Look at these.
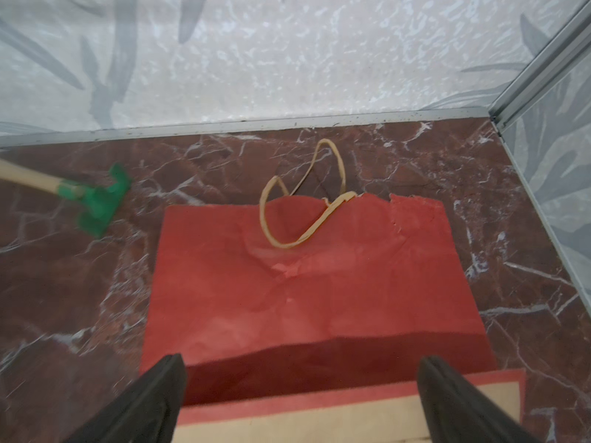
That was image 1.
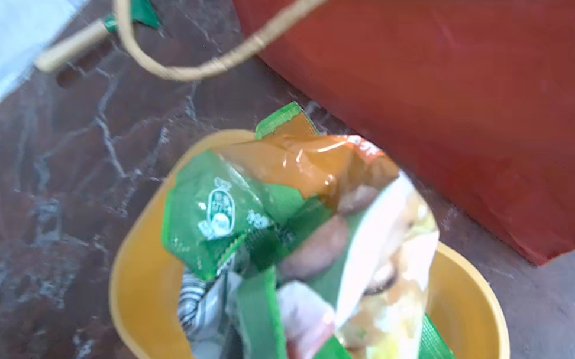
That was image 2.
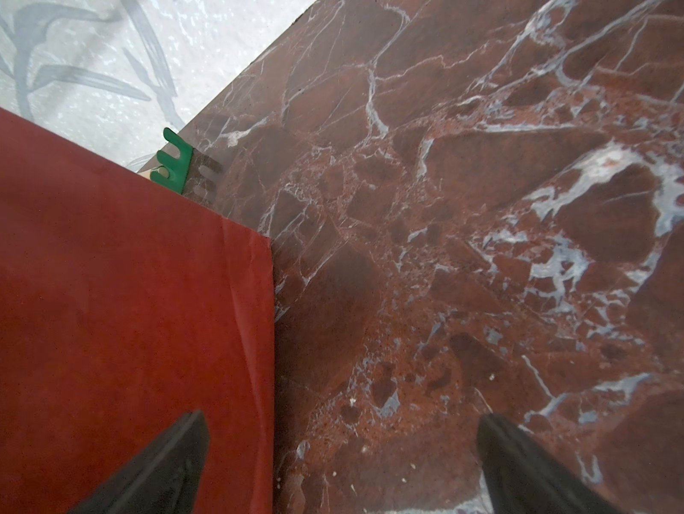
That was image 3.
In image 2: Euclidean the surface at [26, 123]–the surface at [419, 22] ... 45 cm
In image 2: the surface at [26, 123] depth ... 44 cm
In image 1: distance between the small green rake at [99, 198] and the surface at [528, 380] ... 49 cm
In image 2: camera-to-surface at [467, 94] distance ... 19 cm
